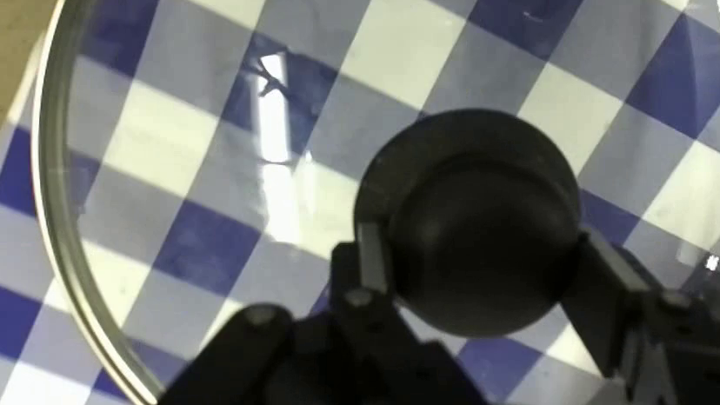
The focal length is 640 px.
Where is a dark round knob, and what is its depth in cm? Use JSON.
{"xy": [486, 254], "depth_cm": 14.7}
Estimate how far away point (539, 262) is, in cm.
14.8
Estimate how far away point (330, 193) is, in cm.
30.8
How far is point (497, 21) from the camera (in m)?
0.278
